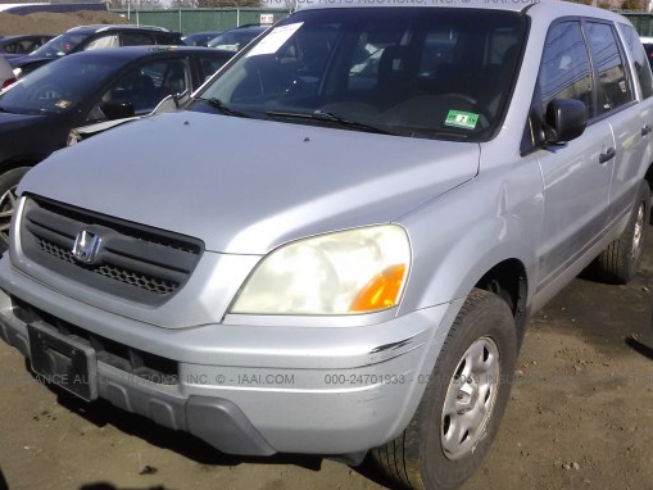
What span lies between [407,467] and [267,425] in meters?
0.64

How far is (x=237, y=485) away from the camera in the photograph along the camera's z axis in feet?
9.57

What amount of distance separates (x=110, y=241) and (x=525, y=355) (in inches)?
102

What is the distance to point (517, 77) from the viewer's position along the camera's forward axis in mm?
3173

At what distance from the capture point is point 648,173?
5.23m

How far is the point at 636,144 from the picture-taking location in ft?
14.9

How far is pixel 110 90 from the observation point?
5.76 metres

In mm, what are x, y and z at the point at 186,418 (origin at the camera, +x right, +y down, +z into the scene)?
(-455, 565, 2301)

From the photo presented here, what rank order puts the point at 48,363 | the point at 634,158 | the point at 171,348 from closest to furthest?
the point at 171,348
the point at 48,363
the point at 634,158

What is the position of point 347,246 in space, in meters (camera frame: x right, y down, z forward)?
(0.07, 0.01, 2.31)

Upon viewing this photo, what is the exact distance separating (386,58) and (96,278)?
184cm

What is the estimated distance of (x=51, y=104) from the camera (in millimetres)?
5656

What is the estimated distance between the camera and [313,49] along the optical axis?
3812 millimetres

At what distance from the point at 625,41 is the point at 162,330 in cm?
388

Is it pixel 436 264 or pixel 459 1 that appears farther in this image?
pixel 459 1

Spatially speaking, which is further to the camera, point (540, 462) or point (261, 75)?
point (261, 75)

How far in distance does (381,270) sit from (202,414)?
0.74 meters

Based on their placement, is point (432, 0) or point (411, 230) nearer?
point (411, 230)

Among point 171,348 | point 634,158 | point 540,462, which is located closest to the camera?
point 171,348

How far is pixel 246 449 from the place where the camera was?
7.63ft

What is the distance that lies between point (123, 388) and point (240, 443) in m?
0.45

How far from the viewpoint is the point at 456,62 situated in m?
3.39

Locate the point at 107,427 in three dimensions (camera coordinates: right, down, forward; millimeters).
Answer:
(-1019, 848, 3282)
